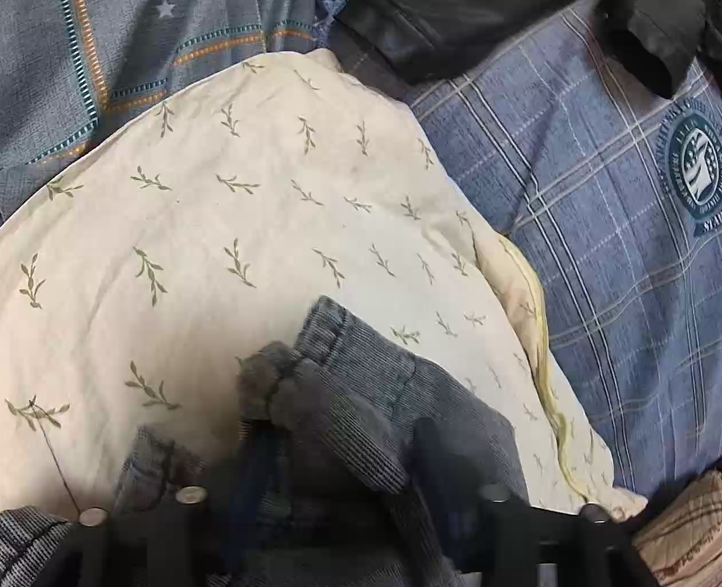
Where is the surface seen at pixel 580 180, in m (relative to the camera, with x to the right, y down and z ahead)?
(0.205, -0.111, 0.275)

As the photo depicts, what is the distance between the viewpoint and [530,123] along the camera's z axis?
0.265 m

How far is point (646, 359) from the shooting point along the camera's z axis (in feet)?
1.014

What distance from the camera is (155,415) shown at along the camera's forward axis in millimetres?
132

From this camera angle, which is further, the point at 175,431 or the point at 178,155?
the point at 178,155

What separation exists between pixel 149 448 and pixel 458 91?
330 millimetres

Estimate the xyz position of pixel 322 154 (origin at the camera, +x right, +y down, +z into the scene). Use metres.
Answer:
(-0.027, -0.104, 0.248)

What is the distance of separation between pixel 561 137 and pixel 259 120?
0.256 meters

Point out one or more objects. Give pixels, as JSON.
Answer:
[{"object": "grey corduroy pants", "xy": [356, 403]}]

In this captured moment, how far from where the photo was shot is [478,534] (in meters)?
0.061

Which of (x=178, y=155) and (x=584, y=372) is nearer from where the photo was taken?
(x=178, y=155)

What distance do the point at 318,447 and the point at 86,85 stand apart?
0.776ft

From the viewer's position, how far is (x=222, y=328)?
17.1 centimetres

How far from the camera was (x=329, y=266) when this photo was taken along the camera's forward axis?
0.238m

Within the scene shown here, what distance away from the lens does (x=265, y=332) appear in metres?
0.186

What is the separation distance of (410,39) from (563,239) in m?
0.224

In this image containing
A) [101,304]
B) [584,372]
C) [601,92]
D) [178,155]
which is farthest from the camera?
[584,372]

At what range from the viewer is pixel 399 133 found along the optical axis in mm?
283
